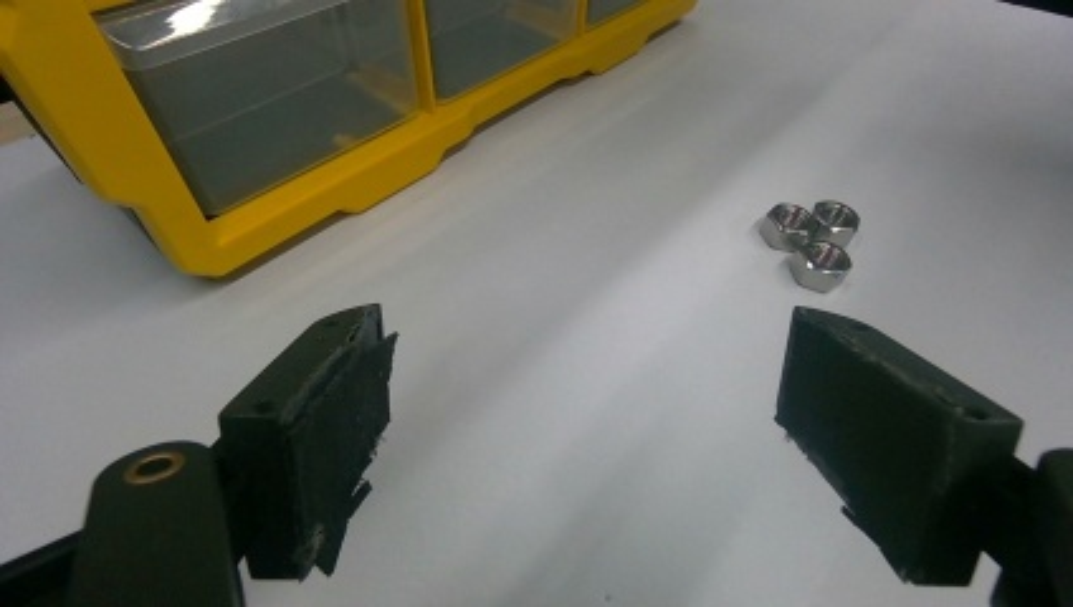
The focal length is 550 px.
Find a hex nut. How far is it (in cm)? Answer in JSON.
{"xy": [821, 264], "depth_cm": 23.9}
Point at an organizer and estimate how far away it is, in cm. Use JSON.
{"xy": [274, 107], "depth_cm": 21.9}
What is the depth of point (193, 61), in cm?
18.6
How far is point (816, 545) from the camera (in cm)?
17.4
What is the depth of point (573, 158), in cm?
30.1
